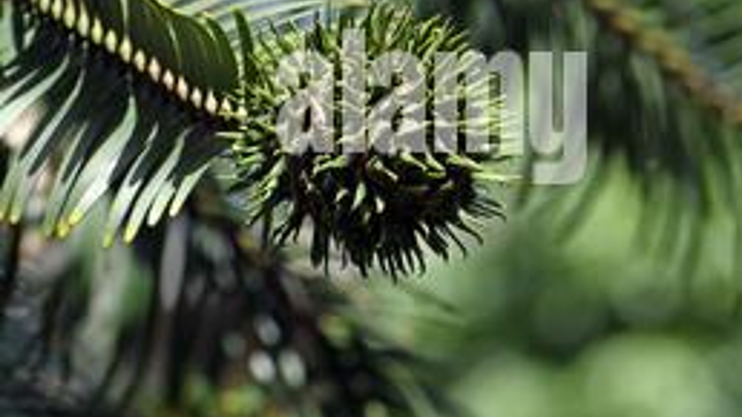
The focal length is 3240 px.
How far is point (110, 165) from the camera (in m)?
0.99
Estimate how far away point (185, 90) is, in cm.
98.4
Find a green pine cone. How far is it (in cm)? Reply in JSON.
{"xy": [366, 139], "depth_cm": 93.3}
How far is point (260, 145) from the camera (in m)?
0.95
